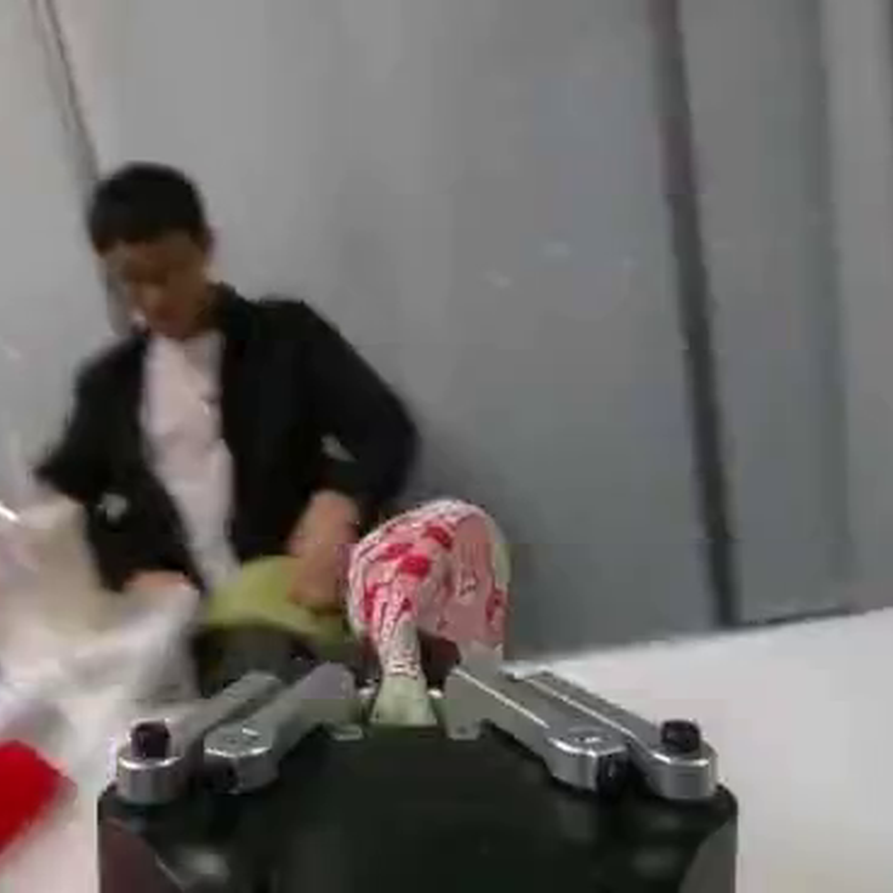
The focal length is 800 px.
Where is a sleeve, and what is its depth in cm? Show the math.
Pixel: (365, 416)
Opposite edges: (320, 415), (402, 402)
Span in pixels = √((402 − 320)² + (415 − 402)²) = 83 px
Physical span ≈ 11.5 cm
Distance = focal length × physical span ÷ span in pixels = 800 × 11.5 ÷ 83 = 110.8 cm
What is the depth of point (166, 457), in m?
1.115
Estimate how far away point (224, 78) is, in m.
1.697
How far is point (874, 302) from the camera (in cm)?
154.5
